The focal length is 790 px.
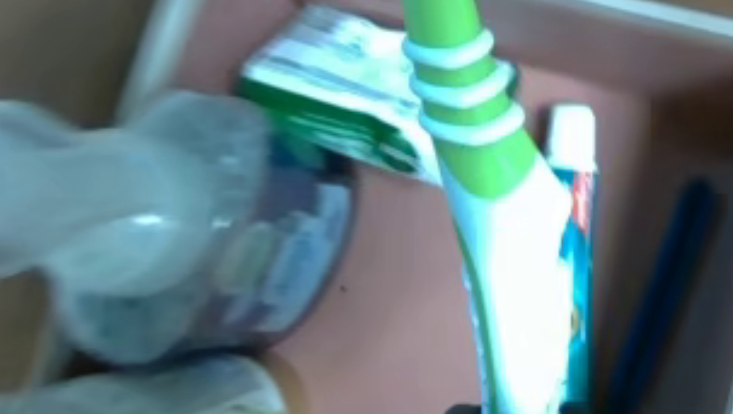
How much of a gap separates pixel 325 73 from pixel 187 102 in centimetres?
6.5

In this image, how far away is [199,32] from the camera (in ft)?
0.867

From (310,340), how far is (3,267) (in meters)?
0.154

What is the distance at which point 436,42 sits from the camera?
0.071 metres

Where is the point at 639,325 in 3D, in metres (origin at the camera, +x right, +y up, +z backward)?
(0.101, -0.044, -0.280)

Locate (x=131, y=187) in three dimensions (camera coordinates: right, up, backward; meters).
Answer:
(-0.054, 0.005, -0.198)

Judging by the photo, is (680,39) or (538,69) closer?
(680,39)

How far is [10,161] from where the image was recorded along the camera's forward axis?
0.173 m

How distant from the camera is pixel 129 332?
8.98 inches

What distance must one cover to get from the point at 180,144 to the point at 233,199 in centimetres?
2.0

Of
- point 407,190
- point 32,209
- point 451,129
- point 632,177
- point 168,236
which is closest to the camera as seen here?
point 451,129

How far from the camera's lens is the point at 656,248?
28.3 centimetres

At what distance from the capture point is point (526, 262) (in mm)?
76

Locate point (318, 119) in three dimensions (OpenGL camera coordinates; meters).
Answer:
(-0.015, 0.031, -0.279)

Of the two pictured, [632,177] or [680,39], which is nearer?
[680,39]

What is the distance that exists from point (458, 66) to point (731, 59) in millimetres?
178

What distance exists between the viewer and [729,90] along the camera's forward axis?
0.245 meters

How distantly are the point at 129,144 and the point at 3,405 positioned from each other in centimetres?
7.0

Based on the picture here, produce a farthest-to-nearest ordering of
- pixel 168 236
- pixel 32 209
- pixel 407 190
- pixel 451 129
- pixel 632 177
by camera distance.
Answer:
1. pixel 407 190
2. pixel 632 177
3. pixel 168 236
4. pixel 32 209
5. pixel 451 129

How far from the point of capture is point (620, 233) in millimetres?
288

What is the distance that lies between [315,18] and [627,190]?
0.445 feet

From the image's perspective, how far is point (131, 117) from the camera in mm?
250
